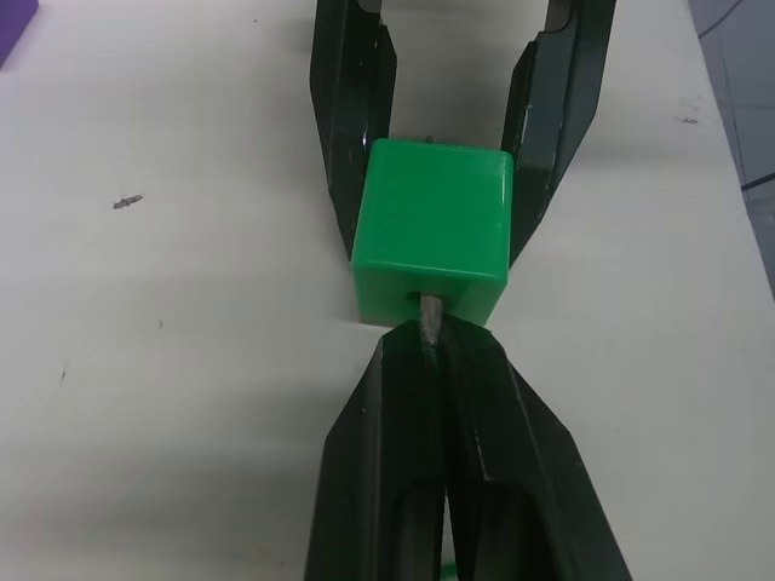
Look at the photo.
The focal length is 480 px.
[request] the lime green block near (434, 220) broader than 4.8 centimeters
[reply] nope
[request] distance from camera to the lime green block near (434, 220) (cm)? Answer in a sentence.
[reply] Along the camera's viewing axis, the lime green block near (434, 220) is 8.6 centimeters out.
